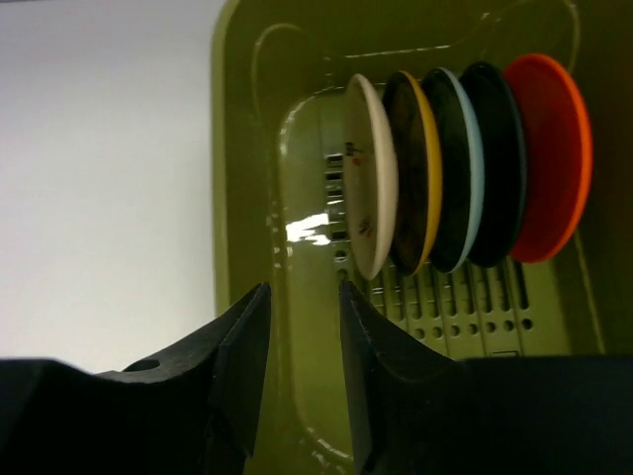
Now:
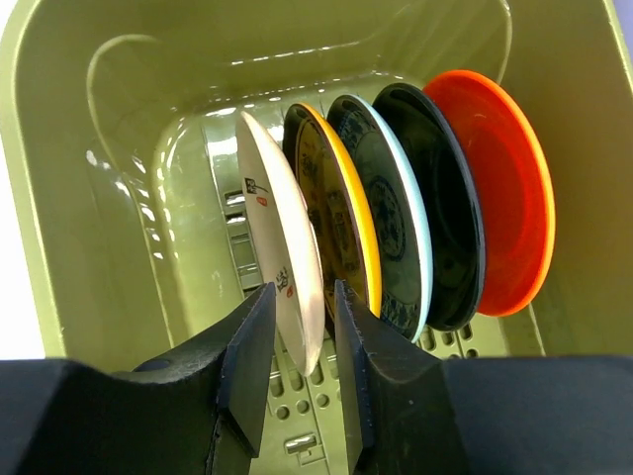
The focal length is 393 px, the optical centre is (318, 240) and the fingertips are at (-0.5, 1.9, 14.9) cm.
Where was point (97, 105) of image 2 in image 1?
[257, 75]
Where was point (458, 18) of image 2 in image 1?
[535, 23]
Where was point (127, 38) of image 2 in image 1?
[283, 25]
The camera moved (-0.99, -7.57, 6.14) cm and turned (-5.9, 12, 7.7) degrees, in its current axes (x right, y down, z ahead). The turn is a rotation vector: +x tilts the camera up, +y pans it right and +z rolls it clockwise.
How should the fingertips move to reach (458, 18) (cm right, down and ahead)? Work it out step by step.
In image 1: (535, 23)
Lens distortion: small
Corrected for the turn = (535, 23) rotated by (5.9, -12, -7.7) degrees = (416, -34)
Parallax in y = -34 − 18 = -52 px
Pixels from centre = -34 − 240 = -274 px
Depth = (focal length × move down − pixels from centre × move ahead) ÷ parallax = (393 × (-7.57) − (-274) × 6.14) ÷ (-52) = (-2975.01 − (-1682.36)) ÷ (-52) = -1292.65 ÷ (-52) = 24.9 cm
Right of the camera ≈ 9.0 cm
Down from the camera ≈ -14.2 cm
From the fingertips = (right, down, depth) − fingertips = (9.0, -14.2, 24.9) − (-0.5, 1.9, 14.9) = (9.5, -16.1, 10.0) cm
Between the fingers? no
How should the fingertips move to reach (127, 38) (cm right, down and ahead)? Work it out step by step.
In image 1: (283, 25)
Lens distortion: small
Corrected for the turn = (283, 25) rotated by (5.9, -12, -7.7) degrees = (156, -31)
Parallax in y = -31 − 38 = -69 px
Pixels from centre = -31 − 240 = -271 px
Depth = (focal length × move down − pixels from centre × move ahead) ÷ parallax = (393 × (-7.57) − (-271) × 6.14) ÷ (-69) = (-2975.01 − (-1663.94)) ÷ (-69) = -1311.07 ÷ (-69) = 19.0 cm
Right of the camera ≈ -9.5 cm
Down from the camera ≈ -9.9 cm
From the fingertips = (right, down, depth) − fingertips = (-9.5, -9.9, 19.0) − (-0.5, 1.9, 14.9) = (-9.0, -11.8, 4.1) cm
Between the fingers? no
